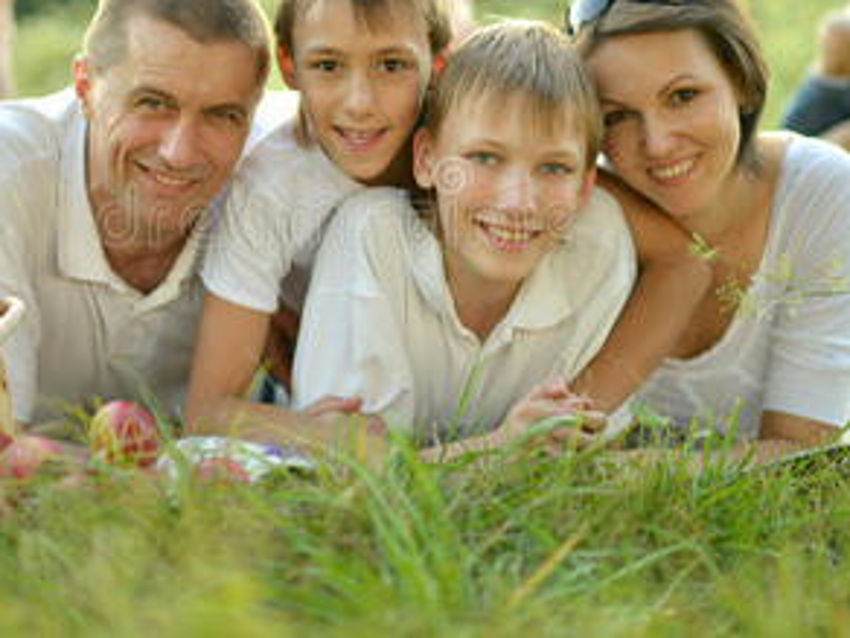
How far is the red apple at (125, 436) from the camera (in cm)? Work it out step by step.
Edge pixels: (88, 434), (161, 434)
Actual size: about 14.1 cm
Apparent size = 161 - 88 = 73 px
Focal length: about 1310 px
Depth = focal length * actual size / apparent size = 1310 * 14.1 / 73 = 253.0 cm
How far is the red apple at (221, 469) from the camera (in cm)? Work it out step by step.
Edge pixels: (194, 465), (248, 471)
Actual size: about 10.0 cm
Apparent size = sqrt((248 - 194)^2 + (471 - 465)^2) = 54 px
Depth = focal length * actual size / apparent size = 1310 * 10.0 / 54 = 242.6 cm
